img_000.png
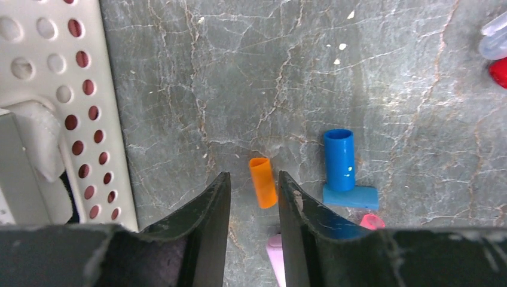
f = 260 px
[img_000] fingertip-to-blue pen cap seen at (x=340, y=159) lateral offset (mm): right 45
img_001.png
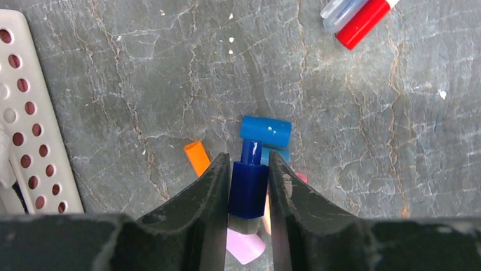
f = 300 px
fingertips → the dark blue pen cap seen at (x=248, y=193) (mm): 24
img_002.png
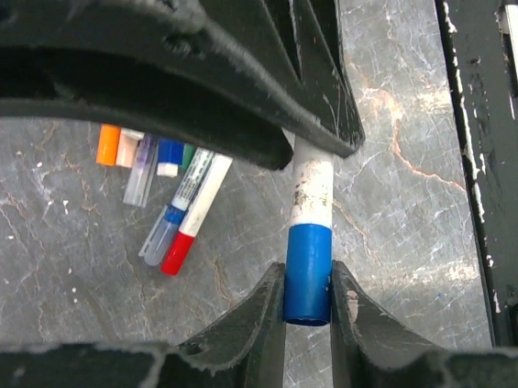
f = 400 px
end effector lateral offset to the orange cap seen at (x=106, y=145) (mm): left 137
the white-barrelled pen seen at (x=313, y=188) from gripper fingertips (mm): 34
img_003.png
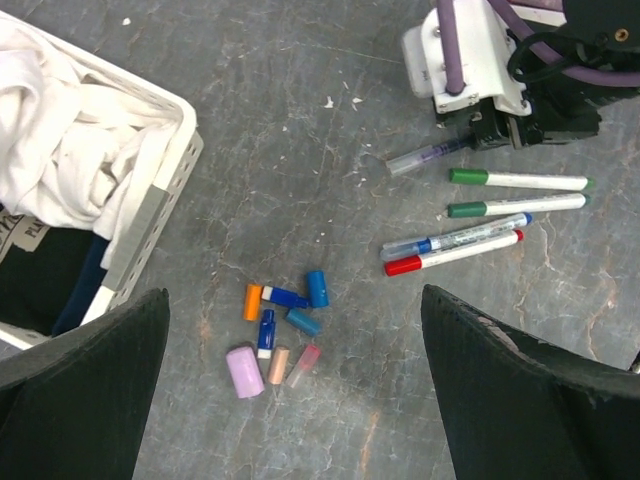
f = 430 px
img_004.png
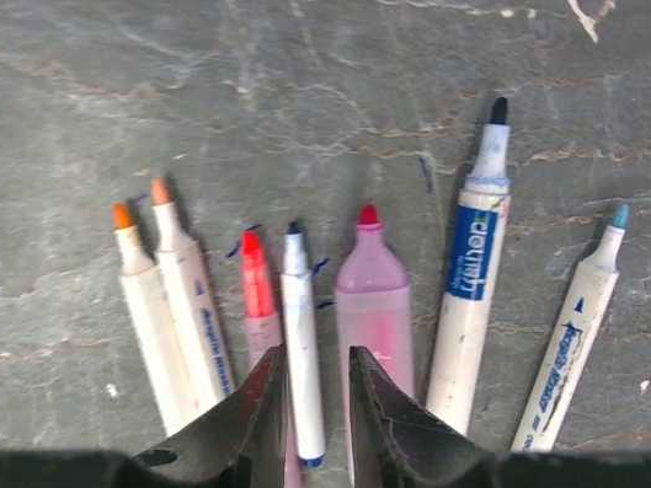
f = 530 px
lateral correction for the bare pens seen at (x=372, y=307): right
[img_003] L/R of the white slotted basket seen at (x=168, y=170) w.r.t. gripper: left
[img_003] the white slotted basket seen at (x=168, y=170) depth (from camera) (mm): 305
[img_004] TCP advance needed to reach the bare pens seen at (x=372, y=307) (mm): 17
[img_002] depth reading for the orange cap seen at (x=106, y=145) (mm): 267
